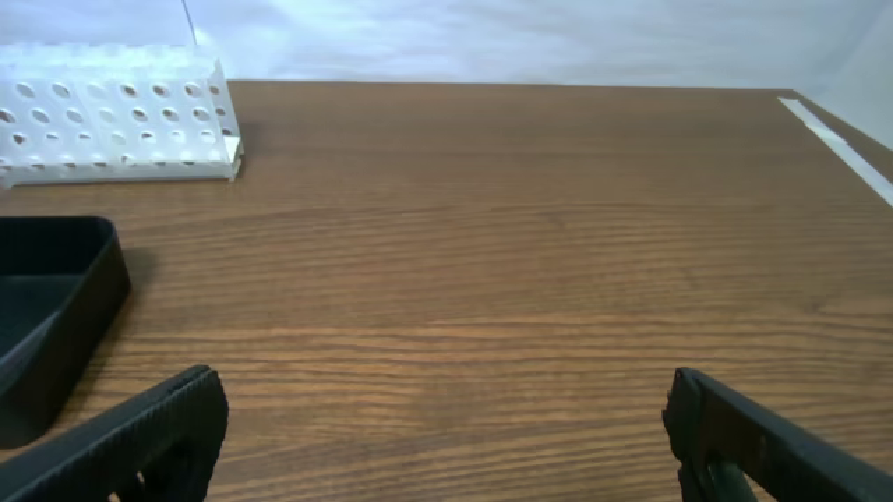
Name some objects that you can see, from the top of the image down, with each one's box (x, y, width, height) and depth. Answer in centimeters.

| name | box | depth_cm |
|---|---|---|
| white perforated plastic basket | [0, 45, 241, 142] | 34.0 |
| black plastic bin | [0, 216, 130, 233] | 29.1 |

